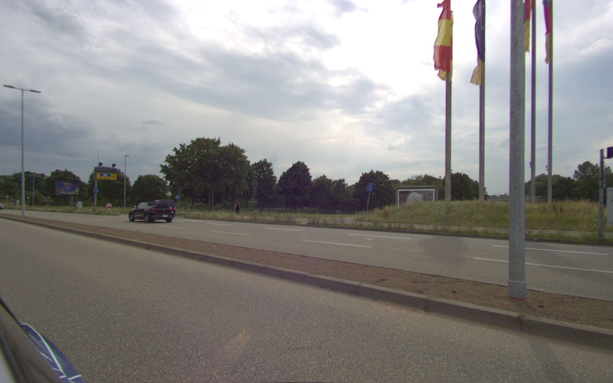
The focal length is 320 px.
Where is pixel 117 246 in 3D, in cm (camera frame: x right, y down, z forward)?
(-605, 178, 1044)

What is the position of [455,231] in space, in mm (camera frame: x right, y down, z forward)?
(7497, 1943, 15545)

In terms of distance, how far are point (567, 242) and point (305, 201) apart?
65.5 metres

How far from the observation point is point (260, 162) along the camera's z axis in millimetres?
73704

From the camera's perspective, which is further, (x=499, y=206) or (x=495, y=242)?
(x=499, y=206)

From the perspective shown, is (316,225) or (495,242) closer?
(495,242)

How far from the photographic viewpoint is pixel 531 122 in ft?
80.2

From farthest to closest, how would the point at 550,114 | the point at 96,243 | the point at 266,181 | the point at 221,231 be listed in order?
the point at 266,181
the point at 550,114
the point at 221,231
the point at 96,243

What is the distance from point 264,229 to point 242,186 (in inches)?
1384

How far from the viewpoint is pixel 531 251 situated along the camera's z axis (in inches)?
389

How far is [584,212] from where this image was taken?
59.9ft

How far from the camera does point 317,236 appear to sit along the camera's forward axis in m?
14.7

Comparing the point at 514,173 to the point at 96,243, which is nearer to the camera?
the point at 514,173

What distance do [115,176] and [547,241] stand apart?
45.4 m

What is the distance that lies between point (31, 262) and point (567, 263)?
1315 cm

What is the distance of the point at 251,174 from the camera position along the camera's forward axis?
2503 inches

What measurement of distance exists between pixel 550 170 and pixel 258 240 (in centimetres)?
2659

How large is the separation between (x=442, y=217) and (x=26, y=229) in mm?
27207

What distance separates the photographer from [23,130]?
2595cm

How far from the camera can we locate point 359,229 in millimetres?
18531

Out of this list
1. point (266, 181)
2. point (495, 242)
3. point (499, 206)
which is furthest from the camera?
point (266, 181)

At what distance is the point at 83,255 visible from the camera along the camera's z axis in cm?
880

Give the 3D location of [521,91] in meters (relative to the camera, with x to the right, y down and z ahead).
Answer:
(2.73, -1.19, 3.95)
